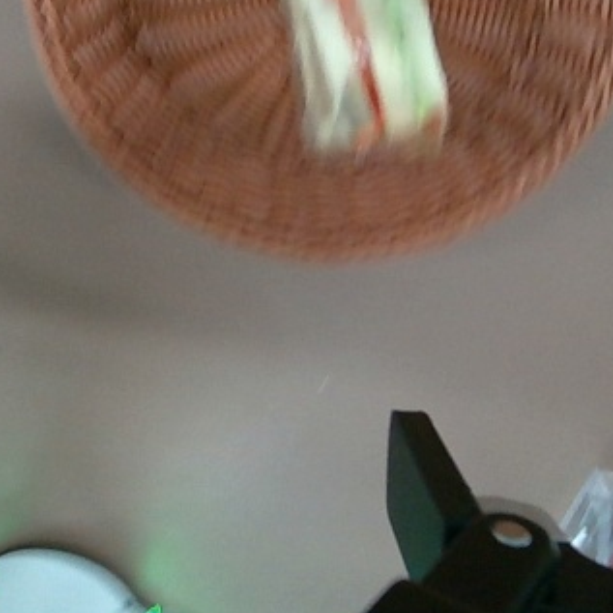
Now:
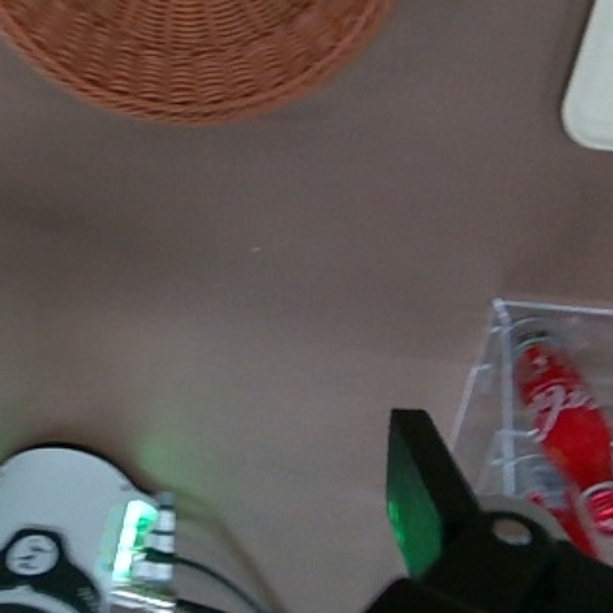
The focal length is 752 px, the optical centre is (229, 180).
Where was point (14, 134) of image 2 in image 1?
[63, 217]
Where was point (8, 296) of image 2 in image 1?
[25, 388]
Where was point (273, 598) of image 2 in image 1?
out of view
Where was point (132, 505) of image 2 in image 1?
out of view
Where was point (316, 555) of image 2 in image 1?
out of view
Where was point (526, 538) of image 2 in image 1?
on the gripper
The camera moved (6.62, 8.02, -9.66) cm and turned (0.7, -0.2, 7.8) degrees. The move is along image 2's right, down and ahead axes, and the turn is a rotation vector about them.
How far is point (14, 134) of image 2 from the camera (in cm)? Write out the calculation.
Same point in image 1: (63, 217)
Lens distortion: small
Corrected for the turn = (63, 217) rotated by (-0.7, 0.2, -7.8) degrees = (73, 248)
Disparity in y = 248 − 134 = 114 px
Pixels from centre = 248 − 180 = 68 px
Depth = (focal length × move down − pixels from centre × move ahead) / disparity = (752 × 8.02 − 68 × (-9.66)) / 114 = (6031.04 − (-656.88)) / 114 = 6687.92 / 114 = 58.7 cm
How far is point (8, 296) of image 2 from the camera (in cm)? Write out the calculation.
Same point in image 1: (25, 388)
Lens distortion: small
Corrected for the turn = (25, 388) rotated by (-0.7, 0.2, -7.8) degrees = (58, 423)
Disparity in y = 423 − 296 = 127 px
Pixels from centre = 423 − 180 = 243 px
Depth = (focal length × move down − pixels from centre × move ahead) / disparity = (752 × 8.02 − 243 × (-9.66)) / 127 = (6031.04 − (-2347.38)) / 127 = 8378.42 / 127 = 66.0 cm
